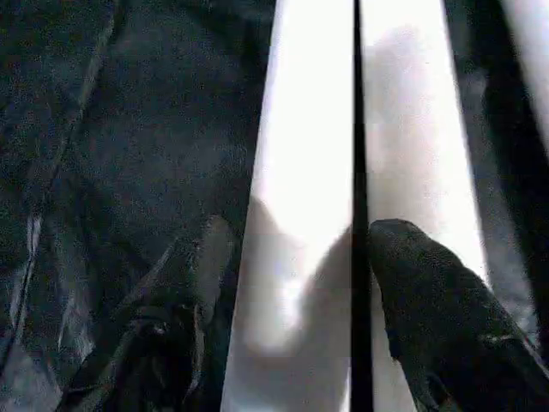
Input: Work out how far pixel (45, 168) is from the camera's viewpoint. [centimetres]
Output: It's roughly 18.7 cm from the lens.
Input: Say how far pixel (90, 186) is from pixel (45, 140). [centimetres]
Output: I'd say 4.0 cm.
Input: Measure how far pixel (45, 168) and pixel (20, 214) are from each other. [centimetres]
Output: 2.8 cm
